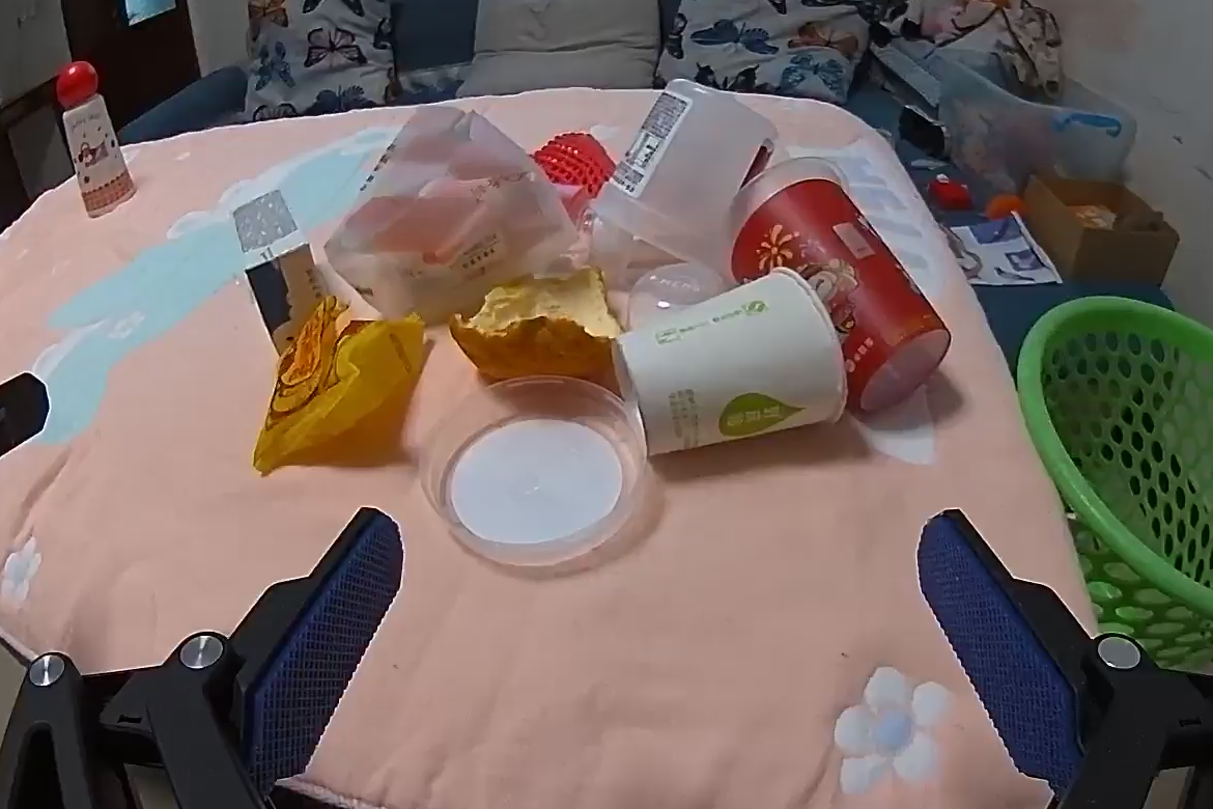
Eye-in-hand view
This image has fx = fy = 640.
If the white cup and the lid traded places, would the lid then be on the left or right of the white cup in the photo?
right
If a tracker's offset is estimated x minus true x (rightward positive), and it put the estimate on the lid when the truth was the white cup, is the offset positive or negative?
negative
